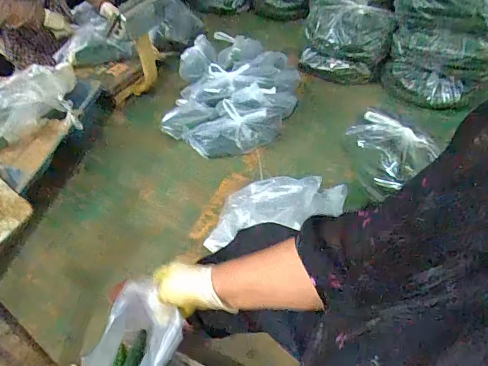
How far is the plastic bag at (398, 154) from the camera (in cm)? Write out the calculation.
Edge pixels: (367, 193), (433, 138)
Physical span ≈ 25.0 cm
Span in pixels = sqrt((433 - 367)^2 + (193 - 138)^2) = 86 px
Focal length ≈ 390 px
Depth = focal length * physical span / span in pixels = 390 * 25.0 / 86 = 113.4 cm
